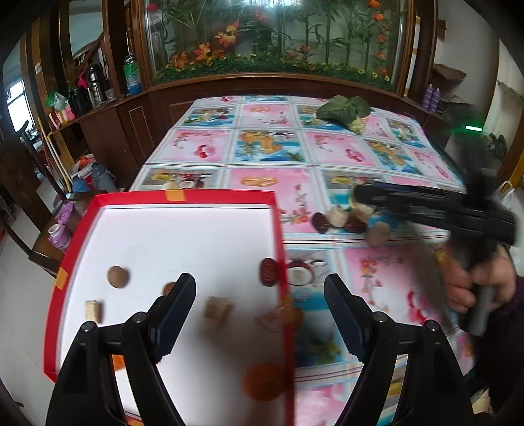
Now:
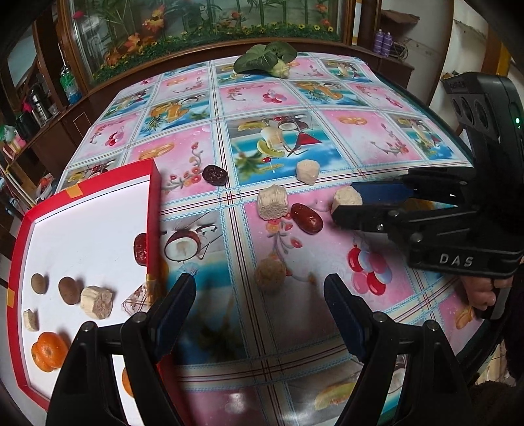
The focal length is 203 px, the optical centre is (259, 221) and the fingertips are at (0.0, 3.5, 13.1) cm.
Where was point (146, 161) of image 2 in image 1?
[265, 192]
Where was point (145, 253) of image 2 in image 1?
[274, 276]
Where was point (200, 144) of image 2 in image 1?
[302, 186]
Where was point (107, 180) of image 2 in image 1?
[220, 197]
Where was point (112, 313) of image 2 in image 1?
[231, 323]
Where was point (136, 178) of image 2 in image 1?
[252, 204]
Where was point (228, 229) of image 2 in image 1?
[334, 266]
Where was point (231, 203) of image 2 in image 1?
[334, 246]
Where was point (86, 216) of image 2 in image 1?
[188, 222]
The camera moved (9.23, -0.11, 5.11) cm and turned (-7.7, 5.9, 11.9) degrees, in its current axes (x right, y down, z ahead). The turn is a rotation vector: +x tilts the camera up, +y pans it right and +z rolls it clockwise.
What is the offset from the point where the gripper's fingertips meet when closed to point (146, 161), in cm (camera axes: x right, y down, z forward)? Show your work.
Same point in image 1: (265, 192)
Lens distortion: too large to triangulate
Depth ≈ 17.9 cm
Right of the camera ≈ -11.7 cm
Down from the camera ≈ -6.2 cm
Offset = (right, down, depth) - fingertips = (-11.7, -6.2, 17.9) - (0.0, 3.5, 13.1) = (-11.7, -9.7, 4.8) cm
Between the fingers? no
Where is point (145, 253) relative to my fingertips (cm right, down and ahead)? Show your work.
Same point in image 1: (274, 276)
Lens distortion: too large to triangulate
Depth ≈ 14.2 cm
Right of the camera ≈ -9.1 cm
Down from the camera ≈ 2.5 cm
Offset = (right, down, depth) - fingertips = (-9.1, 2.5, 14.2) - (0.0, 3.5, 13.1) = (-9.1, -1.0, 1.1) cm
Between the fingers? no
